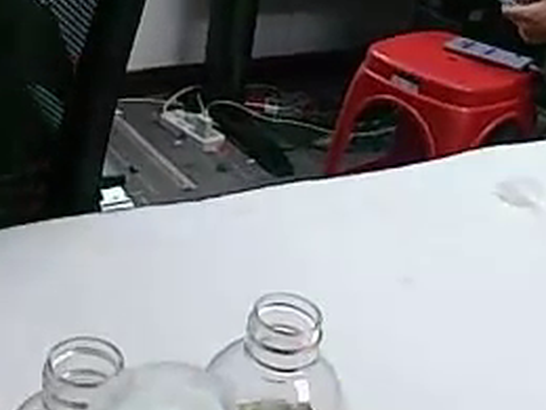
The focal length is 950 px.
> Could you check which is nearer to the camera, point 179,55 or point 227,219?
I'd say point 227,219.
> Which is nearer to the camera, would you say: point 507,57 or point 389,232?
The closer one is point 389,232.
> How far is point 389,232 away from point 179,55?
approx 1846 mm
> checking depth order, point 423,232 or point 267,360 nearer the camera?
It looks like point 267,360 is nearer.
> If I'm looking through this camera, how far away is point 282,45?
The camera is 2434 mm from point 282,45.
